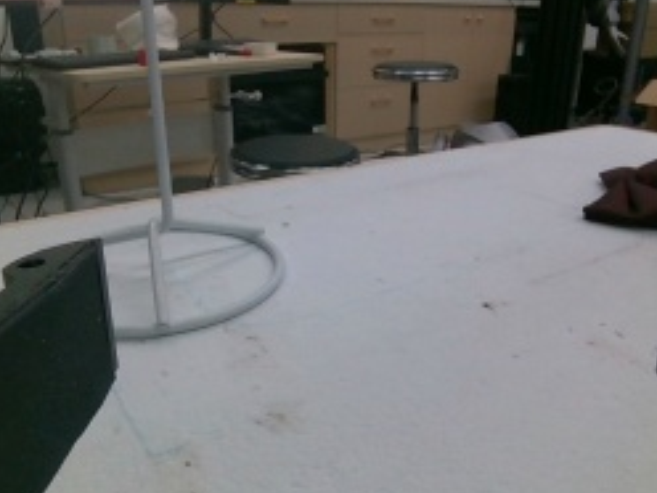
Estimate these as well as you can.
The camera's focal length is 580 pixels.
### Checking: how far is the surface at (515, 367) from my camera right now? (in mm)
Around 236 mm.

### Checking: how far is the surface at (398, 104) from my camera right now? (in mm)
Around 3283 mm.

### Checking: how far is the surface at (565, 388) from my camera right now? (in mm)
Around 222 mm.

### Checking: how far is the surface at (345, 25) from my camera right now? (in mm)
Around 2936 mm.

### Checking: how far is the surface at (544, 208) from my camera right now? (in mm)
Around 419 mm.

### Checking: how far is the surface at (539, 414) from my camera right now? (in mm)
Around 208 mm.

